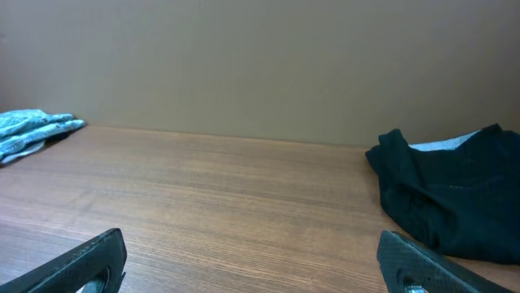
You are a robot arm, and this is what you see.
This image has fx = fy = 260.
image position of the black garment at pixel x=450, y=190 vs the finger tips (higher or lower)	Higher
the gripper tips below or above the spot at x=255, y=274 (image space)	Above
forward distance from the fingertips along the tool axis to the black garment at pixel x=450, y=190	26.9 cm
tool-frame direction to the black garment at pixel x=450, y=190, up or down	Down
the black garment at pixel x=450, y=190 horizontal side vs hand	Right
